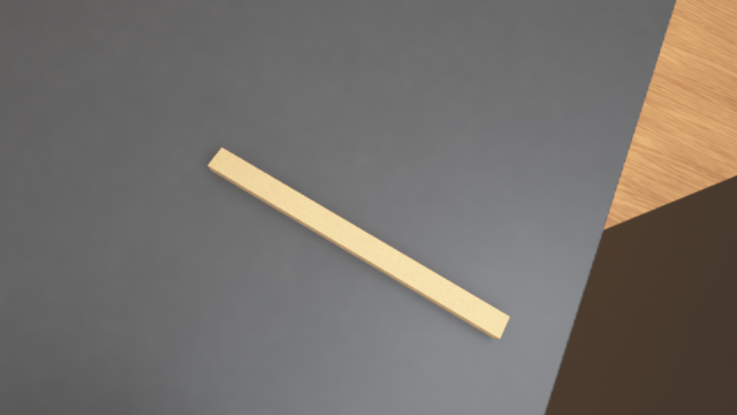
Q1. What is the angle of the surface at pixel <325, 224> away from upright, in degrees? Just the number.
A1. 90

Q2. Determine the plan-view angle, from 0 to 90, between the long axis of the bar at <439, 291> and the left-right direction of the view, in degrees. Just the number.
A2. 30

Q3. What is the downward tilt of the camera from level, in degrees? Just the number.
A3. 71

